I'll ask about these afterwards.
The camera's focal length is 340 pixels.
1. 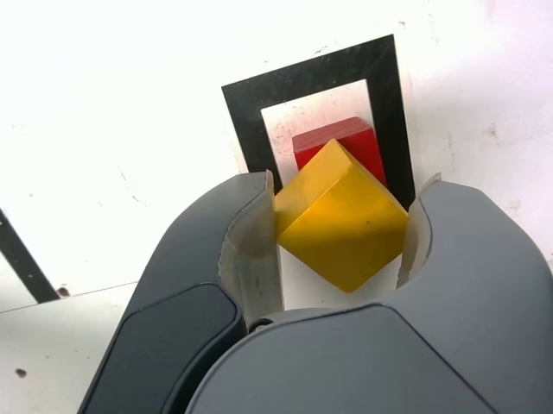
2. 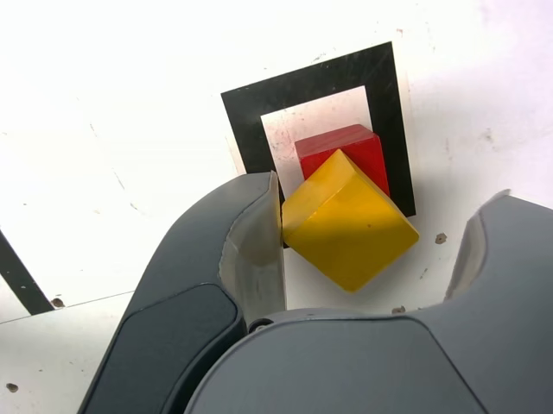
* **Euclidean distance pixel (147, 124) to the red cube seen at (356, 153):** 12.1 cm
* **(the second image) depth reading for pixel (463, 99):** 19.2 cm
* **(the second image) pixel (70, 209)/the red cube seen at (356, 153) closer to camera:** the red cube seen at (356, 153)
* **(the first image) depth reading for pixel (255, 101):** 19.4 cm
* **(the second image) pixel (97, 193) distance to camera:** 21.3 cm
